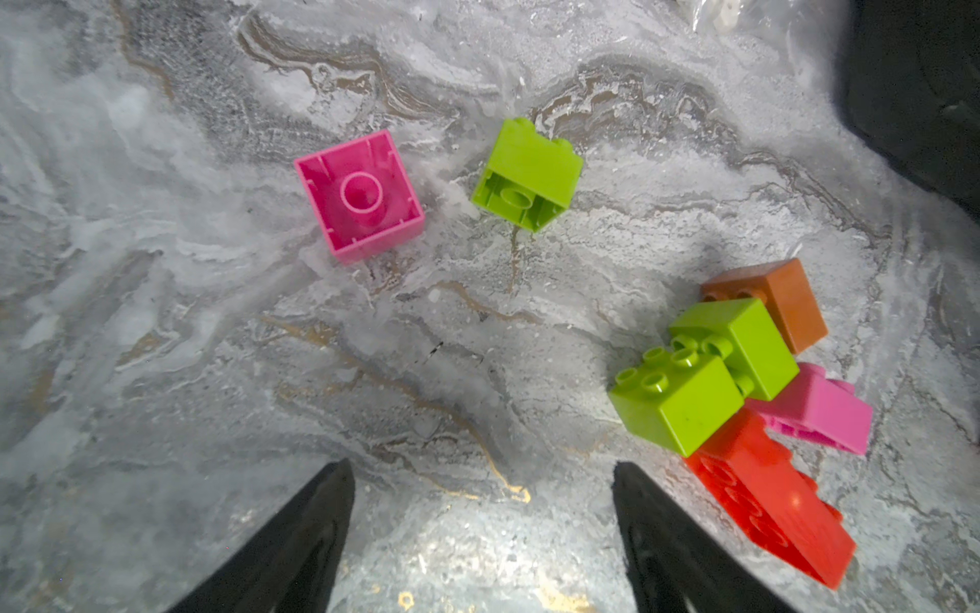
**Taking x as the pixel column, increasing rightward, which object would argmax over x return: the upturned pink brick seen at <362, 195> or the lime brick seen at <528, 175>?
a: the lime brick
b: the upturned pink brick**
a

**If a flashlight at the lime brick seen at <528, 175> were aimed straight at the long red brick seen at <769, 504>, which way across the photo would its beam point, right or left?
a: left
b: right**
b

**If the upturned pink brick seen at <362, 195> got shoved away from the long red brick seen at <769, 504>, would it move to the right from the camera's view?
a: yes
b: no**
b

